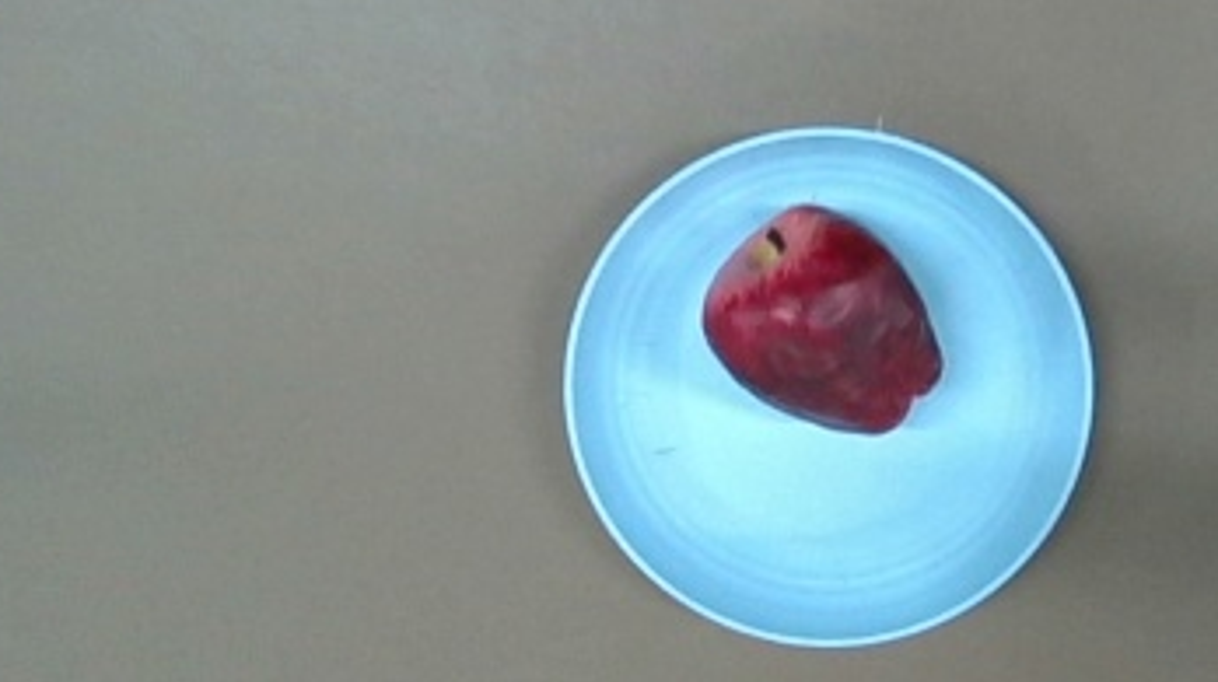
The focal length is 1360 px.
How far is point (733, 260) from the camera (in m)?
0.493
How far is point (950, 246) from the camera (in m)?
0.521
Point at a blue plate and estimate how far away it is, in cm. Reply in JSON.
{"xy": [806, 533], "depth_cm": 54.3}
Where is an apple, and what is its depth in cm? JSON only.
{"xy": [813, 320], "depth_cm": 45.7}
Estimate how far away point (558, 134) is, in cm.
53.4
